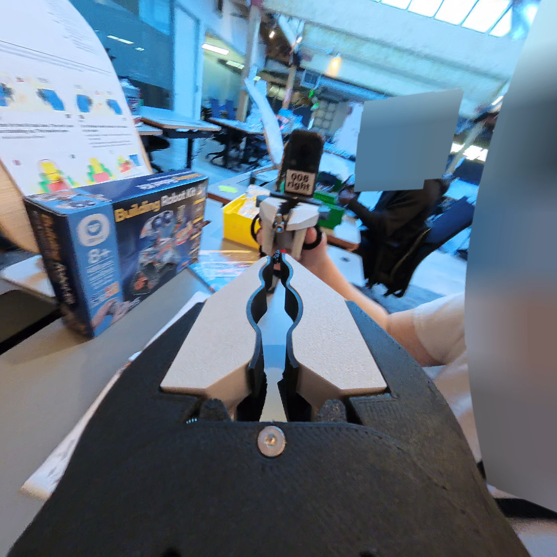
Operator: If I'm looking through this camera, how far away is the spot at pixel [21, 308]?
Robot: 40.1 centimeters.
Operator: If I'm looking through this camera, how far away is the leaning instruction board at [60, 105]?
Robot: 35.8 centimeters.
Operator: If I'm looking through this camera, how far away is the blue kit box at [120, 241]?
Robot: 35.6 centimeters.
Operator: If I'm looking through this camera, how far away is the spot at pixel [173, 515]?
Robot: 4.1 centimeters.
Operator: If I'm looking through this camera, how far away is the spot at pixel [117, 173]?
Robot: 46.5 centimeters.
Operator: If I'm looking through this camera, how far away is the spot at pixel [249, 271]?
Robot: 11.6 centimeters.
